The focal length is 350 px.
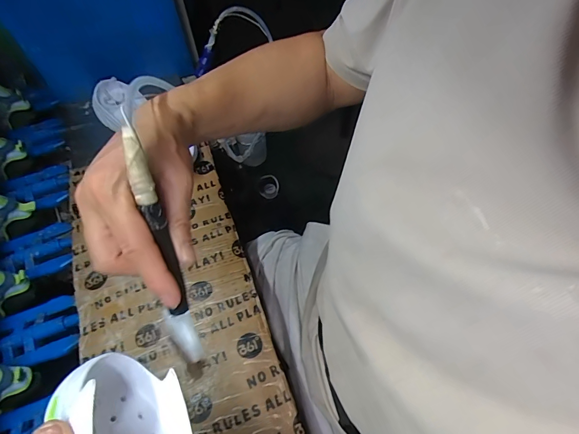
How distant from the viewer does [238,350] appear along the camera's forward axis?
1.546 feet

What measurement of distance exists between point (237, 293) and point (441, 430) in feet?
1.109

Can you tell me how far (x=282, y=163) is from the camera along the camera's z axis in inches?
45.20

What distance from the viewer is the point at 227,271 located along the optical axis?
0.531 m

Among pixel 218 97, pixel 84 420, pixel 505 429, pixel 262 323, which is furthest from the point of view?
pixel 262 323

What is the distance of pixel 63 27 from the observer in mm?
691

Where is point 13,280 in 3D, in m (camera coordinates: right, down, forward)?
(-0.409, 0.094, 0.524)

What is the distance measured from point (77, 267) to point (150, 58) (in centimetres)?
71.1

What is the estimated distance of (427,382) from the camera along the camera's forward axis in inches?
8.96

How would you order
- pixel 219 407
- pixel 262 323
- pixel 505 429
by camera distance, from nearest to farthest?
pixel 505 429
pixel 219 407
pixel 262 323

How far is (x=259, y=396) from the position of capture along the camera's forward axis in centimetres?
44.2

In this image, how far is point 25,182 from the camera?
27.06 inches

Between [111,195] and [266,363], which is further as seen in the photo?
[266,363]

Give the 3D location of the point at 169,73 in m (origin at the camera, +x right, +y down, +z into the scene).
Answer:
(-0.382, -0.459, 1.133)

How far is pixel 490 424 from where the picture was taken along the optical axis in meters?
0.195

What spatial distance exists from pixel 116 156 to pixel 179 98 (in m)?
0.080

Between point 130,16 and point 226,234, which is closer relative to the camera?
point 226,234

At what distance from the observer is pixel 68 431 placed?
204 mm

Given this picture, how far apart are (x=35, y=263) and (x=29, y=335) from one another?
0.409ft

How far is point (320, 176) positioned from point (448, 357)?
3.442ft

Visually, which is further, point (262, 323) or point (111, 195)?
point (262, 323)

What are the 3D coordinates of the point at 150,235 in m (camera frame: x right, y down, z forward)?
(-0.091, 0.012, 0.232)

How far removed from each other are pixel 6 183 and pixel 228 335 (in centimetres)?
55.1
